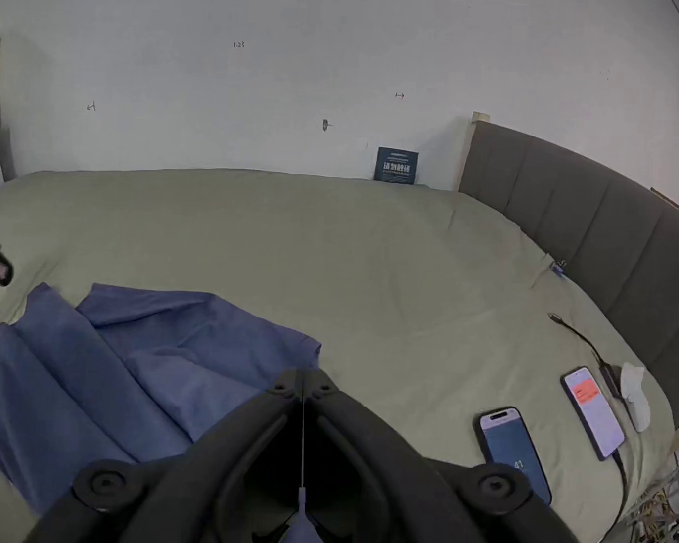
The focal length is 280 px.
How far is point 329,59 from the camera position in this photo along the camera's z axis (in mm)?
797

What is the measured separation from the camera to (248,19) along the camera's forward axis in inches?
25.89

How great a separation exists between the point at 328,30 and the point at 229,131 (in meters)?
0.519

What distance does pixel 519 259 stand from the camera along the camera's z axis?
0.585 meters

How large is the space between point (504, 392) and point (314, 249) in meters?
0.401

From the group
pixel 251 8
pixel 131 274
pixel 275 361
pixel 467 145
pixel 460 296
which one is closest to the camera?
pixel 275 361

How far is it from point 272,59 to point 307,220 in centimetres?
64.5

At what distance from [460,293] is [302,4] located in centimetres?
101.4

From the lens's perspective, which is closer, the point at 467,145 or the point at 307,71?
the point at 307,71

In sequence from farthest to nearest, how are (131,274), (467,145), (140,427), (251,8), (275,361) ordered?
(467,145), (251,8), (131,274), (275,361), (140,427)

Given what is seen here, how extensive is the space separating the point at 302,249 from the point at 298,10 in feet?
2.811

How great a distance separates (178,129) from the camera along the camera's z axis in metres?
0.836

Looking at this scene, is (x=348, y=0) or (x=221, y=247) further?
(x=348, y=0)

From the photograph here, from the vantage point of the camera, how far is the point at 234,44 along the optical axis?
0.704 m

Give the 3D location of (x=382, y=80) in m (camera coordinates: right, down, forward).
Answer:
(0.174, -0.690, 0.868)

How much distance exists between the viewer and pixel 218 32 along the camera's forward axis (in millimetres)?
663

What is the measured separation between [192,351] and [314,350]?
14.5cm

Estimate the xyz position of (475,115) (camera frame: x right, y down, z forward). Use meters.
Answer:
(0.568, -0.607, 0.941)

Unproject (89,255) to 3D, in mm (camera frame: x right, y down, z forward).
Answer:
(-460, -20, 381)

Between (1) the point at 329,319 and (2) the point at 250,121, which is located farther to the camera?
(2) the point at 250,121

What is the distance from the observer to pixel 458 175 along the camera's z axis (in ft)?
3.593

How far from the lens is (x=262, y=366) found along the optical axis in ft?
0.985

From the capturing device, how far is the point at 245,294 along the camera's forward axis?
1.305 ft
